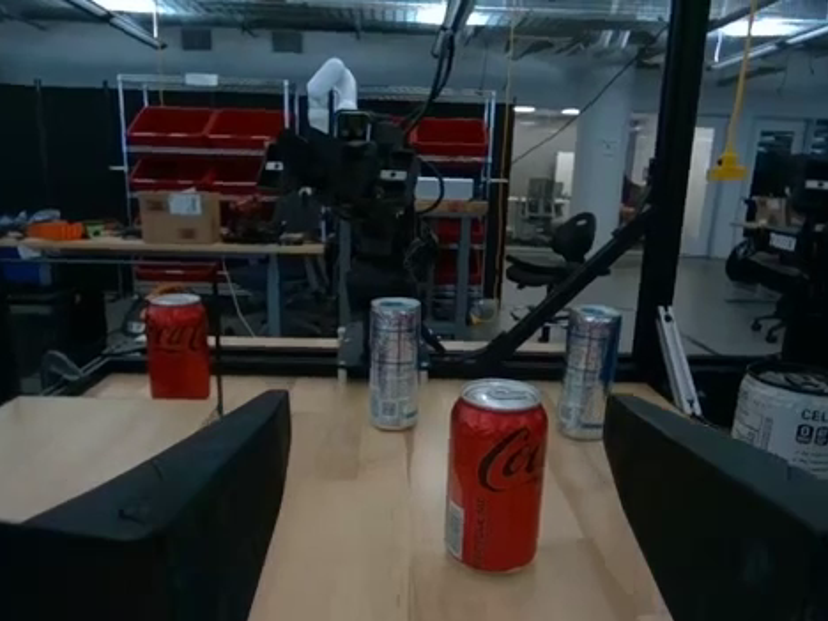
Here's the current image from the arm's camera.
Does the white can at (x=793, y=418) fall outside a 10 cm radius around the gripper's fingertips?
Answer: Yes
To narrow the gripper's gap from the red can at (x=499, y=421), is a move to the left or to the right needed?
Answer: Right
